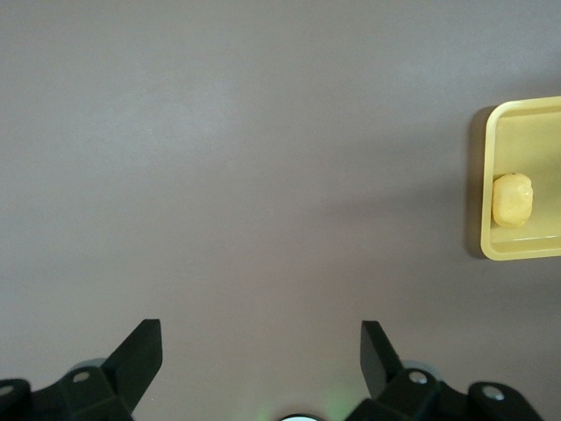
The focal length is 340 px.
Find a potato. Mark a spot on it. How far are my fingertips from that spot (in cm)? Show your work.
Where the fingertips would meet: at (261, 342), depth ≈ 16.4 cm
Potato: at (513, 192), depth ≈ 53.7 cm
Ahead = object depth - fingertip depth = 53.7 - 16.4 = 37.3 cm
Right of the fingertips ≈ 37.7 cm
Down from the fingertips ≈ -9.7 cm
Distance = sqrt(ahead^2 + right^2 + down^2) = sqrt(37.3^2 + 37.7^2 + (-9.7)^2) = 53.9 cm
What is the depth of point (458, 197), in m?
0.57
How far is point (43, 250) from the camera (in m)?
0.61
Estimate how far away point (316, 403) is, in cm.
67.2
